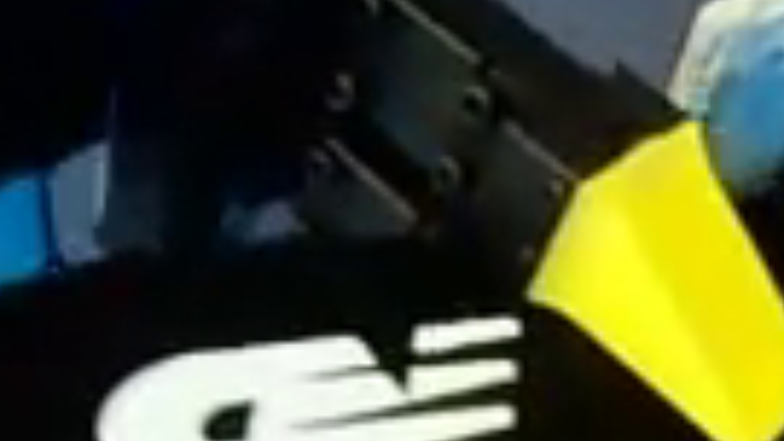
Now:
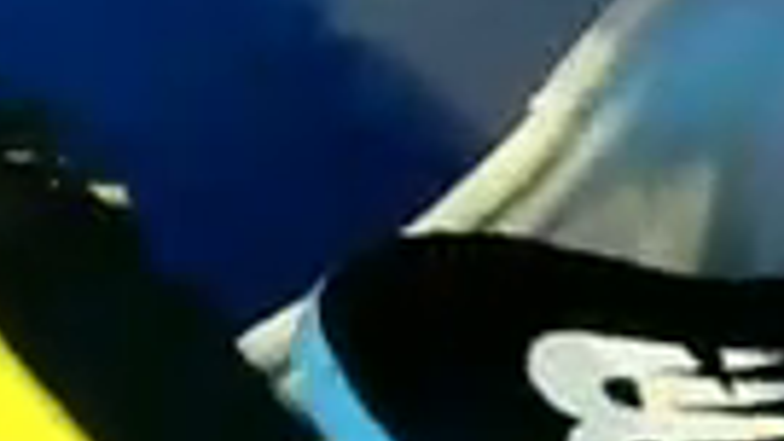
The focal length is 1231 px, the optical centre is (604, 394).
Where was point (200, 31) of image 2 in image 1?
hidden
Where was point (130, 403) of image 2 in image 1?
moved
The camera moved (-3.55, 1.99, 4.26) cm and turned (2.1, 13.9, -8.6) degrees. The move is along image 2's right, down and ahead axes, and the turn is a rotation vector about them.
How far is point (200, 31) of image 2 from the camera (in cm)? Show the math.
In image 1: hidden, so can't triangulate
Depth ~ 29.2 cm
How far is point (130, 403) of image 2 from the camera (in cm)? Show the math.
In image 1: it moved, so can't triangulate
Depth ~ 9.7 cm
